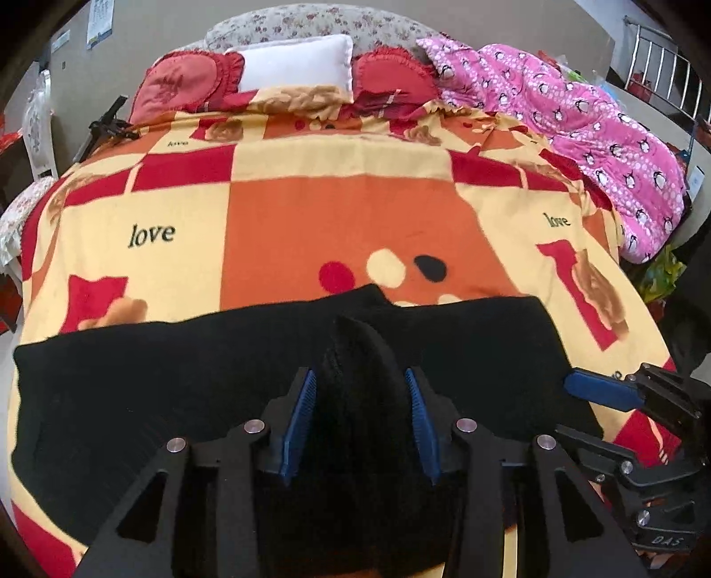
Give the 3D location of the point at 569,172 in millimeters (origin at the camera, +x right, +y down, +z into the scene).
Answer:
(520, -332, 478)

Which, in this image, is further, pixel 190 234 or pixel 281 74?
pixel 281 74

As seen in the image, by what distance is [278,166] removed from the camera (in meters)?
0.238

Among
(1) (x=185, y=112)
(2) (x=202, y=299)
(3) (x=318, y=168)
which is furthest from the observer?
(1) (x=185, y=112)

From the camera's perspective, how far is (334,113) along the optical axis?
565mm

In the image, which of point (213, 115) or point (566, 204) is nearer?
point (566, 204)

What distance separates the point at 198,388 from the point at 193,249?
0.408 feet

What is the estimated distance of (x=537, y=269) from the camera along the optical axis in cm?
24.7

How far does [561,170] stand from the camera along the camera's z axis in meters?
0.477

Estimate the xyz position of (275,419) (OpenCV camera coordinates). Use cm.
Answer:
(-2.6, 3.5, 8.1)

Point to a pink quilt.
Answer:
(599,129)

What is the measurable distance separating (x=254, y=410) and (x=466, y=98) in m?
0.972

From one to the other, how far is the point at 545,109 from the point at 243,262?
3.375 feet

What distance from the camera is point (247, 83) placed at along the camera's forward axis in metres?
0.502

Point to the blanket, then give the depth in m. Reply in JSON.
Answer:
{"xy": [337, 213], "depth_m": 0.232}

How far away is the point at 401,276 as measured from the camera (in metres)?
0.219

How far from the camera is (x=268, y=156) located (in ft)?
0.773

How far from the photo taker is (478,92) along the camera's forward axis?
0.638m

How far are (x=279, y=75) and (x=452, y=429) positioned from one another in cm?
80.2
